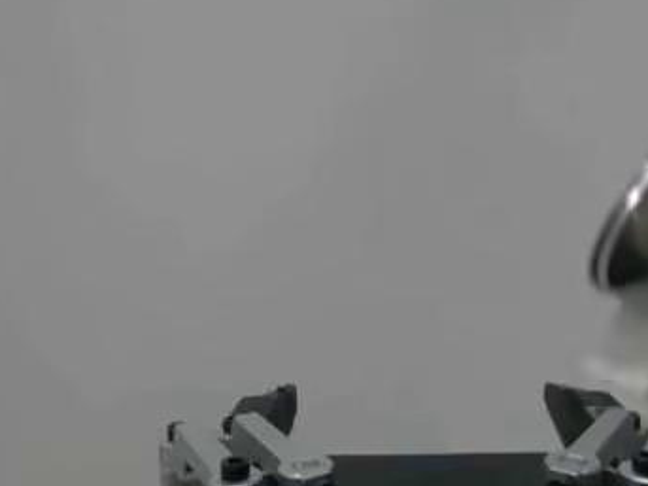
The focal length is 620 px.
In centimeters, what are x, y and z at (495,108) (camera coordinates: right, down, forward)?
(17.7, -13.7, 62.3)

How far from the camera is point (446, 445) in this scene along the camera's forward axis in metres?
0.63

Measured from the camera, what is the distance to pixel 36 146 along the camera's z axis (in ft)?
2.20

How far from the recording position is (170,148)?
658 millimetres

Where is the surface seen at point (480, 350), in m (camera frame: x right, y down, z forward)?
(0.161, 0.110, 0.622)

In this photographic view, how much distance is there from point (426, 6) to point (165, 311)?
41.1 centimetres

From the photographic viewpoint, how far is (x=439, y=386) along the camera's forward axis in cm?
62.6

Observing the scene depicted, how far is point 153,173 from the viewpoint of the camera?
660 mm

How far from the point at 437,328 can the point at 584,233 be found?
18.0 centimetres

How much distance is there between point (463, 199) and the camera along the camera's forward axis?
0.62m

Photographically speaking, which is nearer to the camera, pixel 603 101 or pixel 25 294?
pixel 603 101

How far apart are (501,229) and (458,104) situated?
0.443 feet

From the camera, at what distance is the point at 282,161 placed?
25.42 inches

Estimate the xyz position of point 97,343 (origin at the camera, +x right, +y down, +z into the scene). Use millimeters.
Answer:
(-231, 103, 663)

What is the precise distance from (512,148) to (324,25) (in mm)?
231

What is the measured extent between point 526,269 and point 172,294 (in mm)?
363

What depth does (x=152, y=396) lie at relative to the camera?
65.6 centimetres

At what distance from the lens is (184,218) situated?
2.151 feet

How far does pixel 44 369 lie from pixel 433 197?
438 mm
